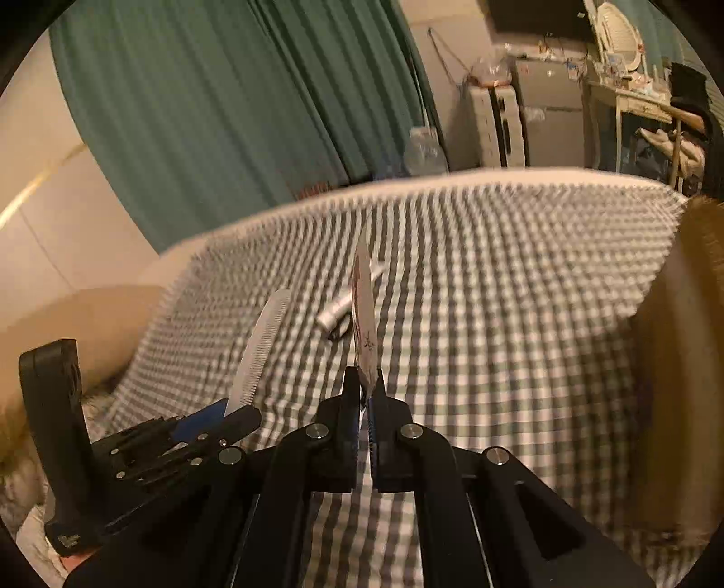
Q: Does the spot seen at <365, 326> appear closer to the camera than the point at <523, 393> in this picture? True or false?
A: true
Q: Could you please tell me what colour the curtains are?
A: The curtains are green.
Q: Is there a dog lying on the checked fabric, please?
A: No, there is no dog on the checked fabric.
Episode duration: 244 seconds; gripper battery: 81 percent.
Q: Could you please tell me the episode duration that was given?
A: The episode duration given was 244 seconds.
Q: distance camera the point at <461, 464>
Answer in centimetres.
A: 6.9 centimeters
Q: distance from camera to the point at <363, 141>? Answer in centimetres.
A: 189.5 centimeters
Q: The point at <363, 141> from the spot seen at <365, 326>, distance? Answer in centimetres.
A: 217.8 centimeters
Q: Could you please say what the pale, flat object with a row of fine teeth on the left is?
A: It is a comb.
